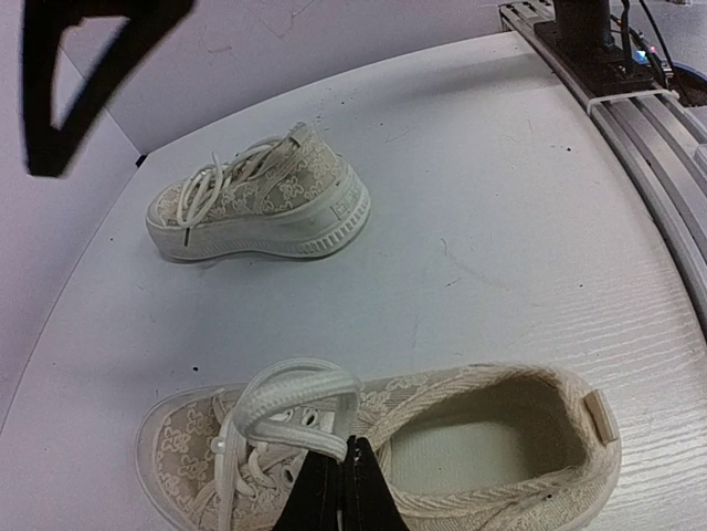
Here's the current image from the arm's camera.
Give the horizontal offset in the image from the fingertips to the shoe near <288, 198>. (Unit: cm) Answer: 3.9 cm to the left
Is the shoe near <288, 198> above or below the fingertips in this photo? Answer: above
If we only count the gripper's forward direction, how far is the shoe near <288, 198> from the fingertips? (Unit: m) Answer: 0.188 m
